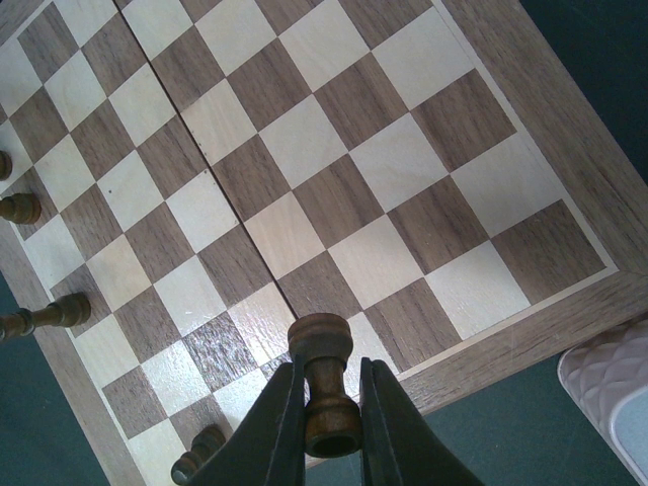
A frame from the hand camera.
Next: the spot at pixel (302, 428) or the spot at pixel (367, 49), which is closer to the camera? The spot at pixel (302, 428)
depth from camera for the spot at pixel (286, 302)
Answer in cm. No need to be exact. 18 centimeters
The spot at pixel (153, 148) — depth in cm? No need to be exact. 19 centimeters
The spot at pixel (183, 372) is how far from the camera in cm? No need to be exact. 20 centimeters
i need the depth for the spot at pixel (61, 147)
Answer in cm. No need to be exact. 21 centimeters
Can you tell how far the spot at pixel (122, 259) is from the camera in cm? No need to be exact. 20 centimeters
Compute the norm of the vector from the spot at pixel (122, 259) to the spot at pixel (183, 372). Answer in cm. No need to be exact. 6 centimeters
